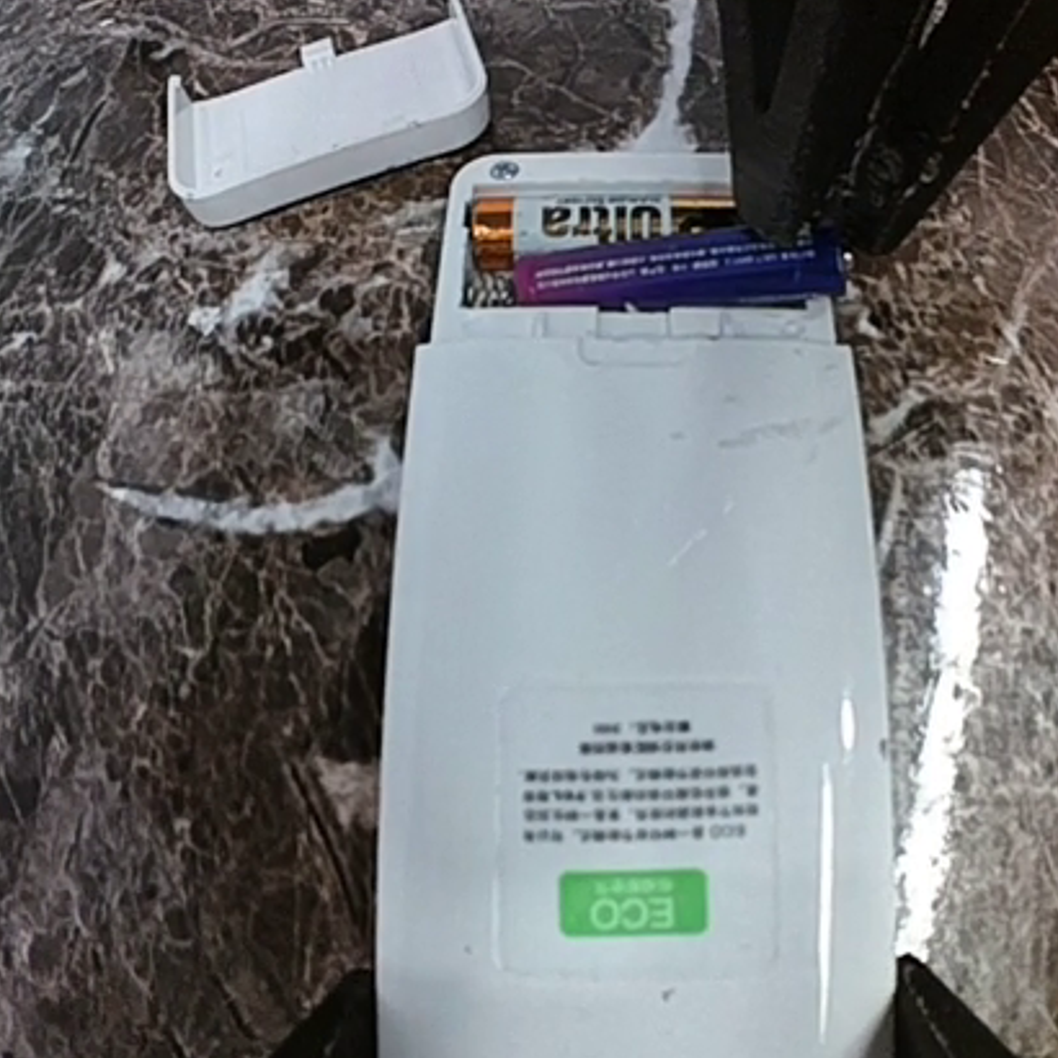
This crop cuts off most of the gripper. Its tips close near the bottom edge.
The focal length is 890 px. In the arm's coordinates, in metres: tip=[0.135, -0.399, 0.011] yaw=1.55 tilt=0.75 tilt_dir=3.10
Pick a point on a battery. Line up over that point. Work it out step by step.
Battery: at (514, 228)
Spot straight below the gripper: (637, 1011)
Error right in the picture ≈ -0.015 m
Error up in the picture ≈ 0.098 m
Picture right, in the arm's axes = (cos(yaw), sin(yaw)) = (cos(1.55), sin(1.55)) = (0.021, 1.000)
Picture up, in the arm's axes = (-sin(yaw), cos(yaw)) = (-1.000, 0.021)
Move = error right * picture right + error up * picture up = -0.015 * (0.021, 1.000) + 0.098 * (-1.000, 0.021) = (-0.098, -0.013) m
Target = tip + move = (0.135, -0.399) + (-0.098, -0.013) = (0.037, -0.412) m
Length of the move = sqrt((-0.098)^2 + (-0.013)^2) = 0.099 m
Already lined up (within 0.02 m)? 0.099 >= 0.02, so no
